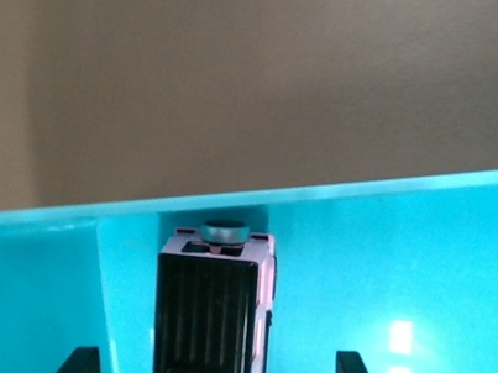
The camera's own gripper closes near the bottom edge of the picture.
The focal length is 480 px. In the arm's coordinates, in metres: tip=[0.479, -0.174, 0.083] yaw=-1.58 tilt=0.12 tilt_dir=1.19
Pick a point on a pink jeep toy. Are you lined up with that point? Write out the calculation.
Pink jeep toy: at (209, 371)
Where the gripper would land: (231, 339)
Gap right in the image ≈ -0.009 m
Gap up in the image ≈ -0.013 m
Image right, in the arm's axes = (cos(yaw), sin(yaw)) = (cos(-1.58), sin(-1.58)) = (-0.009, -1.000)
Image up, in the arm's axes = (-sin(yaw), cos(yaw)) = (1.000, -0.009)
Move = gap right · image right + gap up · image up = -0.009 · (-0.009, -1.000) + (-0.013) · (1.000, -0.009) = (-0.013, 0.009) m
Goal = tip + move = (0.479, -0.174) + (-0.013, 0.009) = (0.466, -0.165) m
Length of the move = √((-0.013)² + 0.009²) = 0.016 m
Lined up (within 0.02 m)? 0.016 < 0.02, so yes
